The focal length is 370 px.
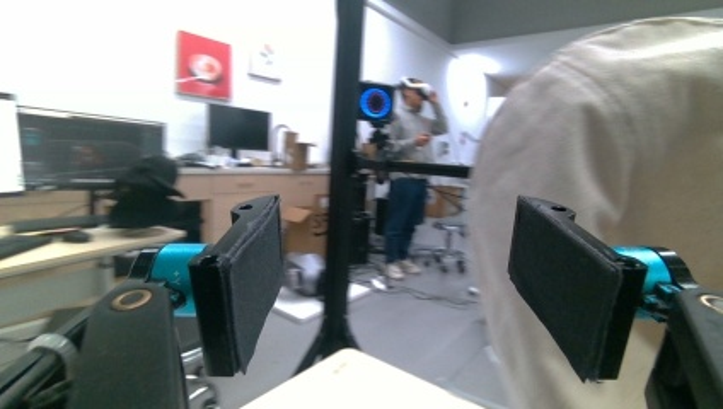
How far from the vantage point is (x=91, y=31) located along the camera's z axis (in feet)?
8.606

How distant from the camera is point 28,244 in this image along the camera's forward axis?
124.9 centimetres

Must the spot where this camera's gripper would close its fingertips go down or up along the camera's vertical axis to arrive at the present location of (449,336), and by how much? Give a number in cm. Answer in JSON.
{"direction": "down", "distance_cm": 81.5}

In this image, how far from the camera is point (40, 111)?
1.477 meters

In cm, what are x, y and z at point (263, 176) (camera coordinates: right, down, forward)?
(-84.6, -24.1, 318.6)

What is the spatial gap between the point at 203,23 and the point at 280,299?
2.508 m

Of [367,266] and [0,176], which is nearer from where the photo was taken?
[0,176]

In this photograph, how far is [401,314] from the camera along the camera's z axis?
2.586 m

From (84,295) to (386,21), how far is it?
465.3cm

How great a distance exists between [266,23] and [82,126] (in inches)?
103.06

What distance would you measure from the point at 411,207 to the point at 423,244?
81.4cm

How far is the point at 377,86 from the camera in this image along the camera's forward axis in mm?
1229

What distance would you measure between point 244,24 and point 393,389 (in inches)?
146.76

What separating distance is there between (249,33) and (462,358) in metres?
3.383

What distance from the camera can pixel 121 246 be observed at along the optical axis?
138.3 cm

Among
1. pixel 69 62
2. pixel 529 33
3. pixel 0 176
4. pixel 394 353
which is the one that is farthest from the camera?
pixel 529 33

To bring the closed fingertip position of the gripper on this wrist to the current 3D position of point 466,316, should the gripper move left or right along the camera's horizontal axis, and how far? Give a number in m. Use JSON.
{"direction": "right", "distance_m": 0.727}

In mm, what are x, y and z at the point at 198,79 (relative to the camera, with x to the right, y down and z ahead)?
(-1444, -1109, 3261)

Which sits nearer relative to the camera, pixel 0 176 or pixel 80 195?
pixel 0 176

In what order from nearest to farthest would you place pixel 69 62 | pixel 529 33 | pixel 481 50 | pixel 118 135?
pixel 118 135 < pixel 69 62 < pixel 529 33 < pixel 481 50

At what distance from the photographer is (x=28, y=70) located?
239.0cm

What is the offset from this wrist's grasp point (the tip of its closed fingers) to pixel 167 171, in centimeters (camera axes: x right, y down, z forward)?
(-82.5, -14.7, 143.8)

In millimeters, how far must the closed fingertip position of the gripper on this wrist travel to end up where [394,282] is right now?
3158

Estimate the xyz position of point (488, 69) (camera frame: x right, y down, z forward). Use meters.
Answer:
(1.932, -2.066, 5.625)

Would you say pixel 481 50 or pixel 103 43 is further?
pixel 481 50

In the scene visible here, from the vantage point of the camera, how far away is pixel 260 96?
12.214 feet

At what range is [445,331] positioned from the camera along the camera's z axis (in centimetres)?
236.0
